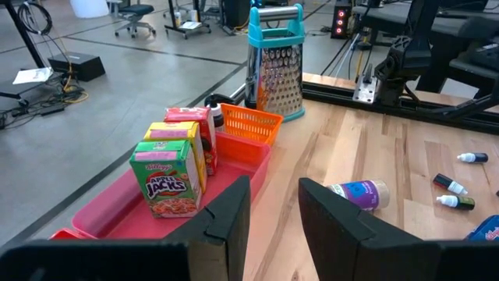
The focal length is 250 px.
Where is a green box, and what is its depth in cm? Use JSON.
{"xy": [161, 161], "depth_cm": 32.5}
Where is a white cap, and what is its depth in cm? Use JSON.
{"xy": [447, 200], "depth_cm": 40.0}
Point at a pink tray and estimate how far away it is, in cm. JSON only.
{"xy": [115, 217], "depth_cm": 38.3}
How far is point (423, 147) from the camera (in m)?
0.53
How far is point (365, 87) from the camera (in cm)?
68.0
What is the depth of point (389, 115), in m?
0.63
